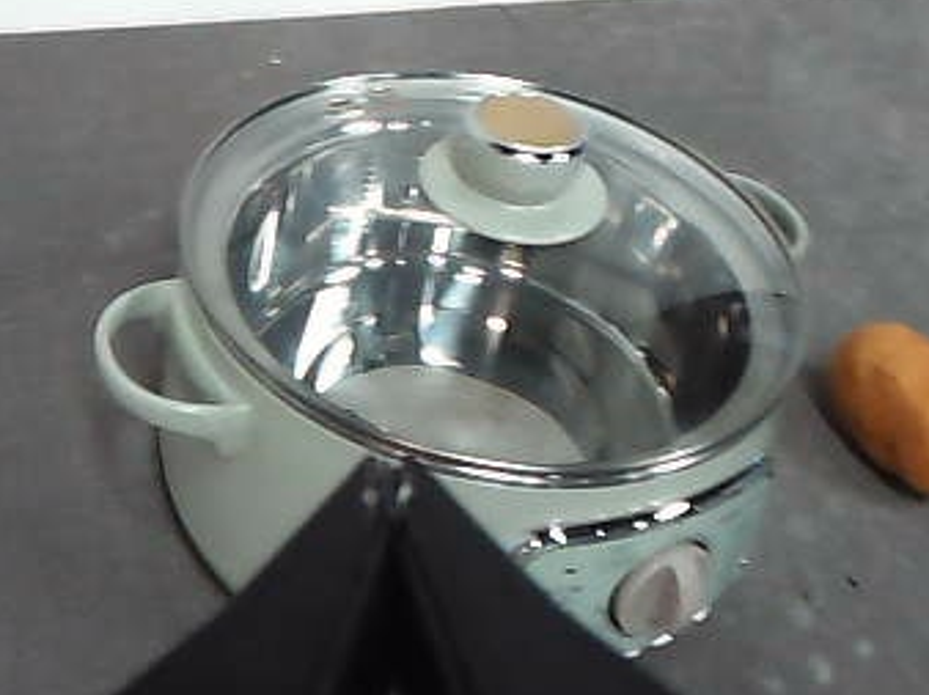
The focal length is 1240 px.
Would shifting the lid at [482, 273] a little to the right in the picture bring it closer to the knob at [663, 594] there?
yes
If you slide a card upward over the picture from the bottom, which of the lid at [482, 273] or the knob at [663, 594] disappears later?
the lid
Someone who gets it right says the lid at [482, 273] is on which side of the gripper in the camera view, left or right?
right
